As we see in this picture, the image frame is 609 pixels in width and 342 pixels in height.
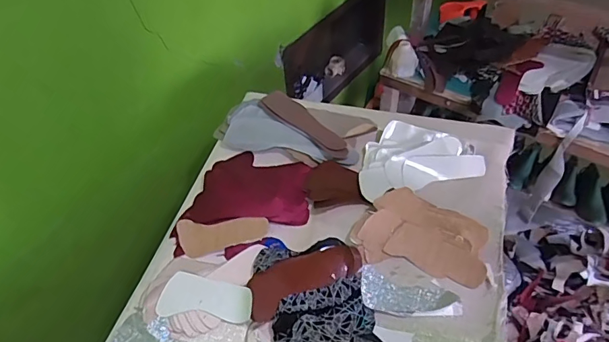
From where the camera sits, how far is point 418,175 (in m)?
0.891

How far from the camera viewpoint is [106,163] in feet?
3.623

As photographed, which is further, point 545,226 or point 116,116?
point 545,226

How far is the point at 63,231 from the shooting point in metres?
1.108

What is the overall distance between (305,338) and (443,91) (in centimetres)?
84.4

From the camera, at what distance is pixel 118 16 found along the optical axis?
3.011 feet

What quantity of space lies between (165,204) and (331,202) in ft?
2.125

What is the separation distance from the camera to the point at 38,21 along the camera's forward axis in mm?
847

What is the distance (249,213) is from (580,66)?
0.942m

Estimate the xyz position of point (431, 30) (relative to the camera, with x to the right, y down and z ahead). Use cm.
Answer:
(39.9, -44.1, 141.2)

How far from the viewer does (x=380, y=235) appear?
805 mm

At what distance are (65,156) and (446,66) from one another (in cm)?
101.6

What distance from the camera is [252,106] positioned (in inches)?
39.98

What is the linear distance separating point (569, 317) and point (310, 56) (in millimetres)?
1416

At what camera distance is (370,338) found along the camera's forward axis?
0.696m

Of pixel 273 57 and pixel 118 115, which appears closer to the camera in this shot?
pixel 118 115

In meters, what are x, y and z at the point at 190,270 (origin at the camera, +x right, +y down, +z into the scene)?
(-0.199, 0.175, 0.784)

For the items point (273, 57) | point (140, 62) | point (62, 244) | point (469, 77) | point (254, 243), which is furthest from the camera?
point (273, 57)

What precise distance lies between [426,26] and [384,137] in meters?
0.636

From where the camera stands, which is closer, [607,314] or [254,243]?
[254,243]

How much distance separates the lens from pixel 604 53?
1189 millimetres

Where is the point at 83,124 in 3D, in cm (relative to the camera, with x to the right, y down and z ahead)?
(-49.8, -10.5, 101.1)

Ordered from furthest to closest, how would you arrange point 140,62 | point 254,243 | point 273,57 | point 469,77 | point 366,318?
point 273,57, point 469,77, point 140,62, point 254,243, point 366,318
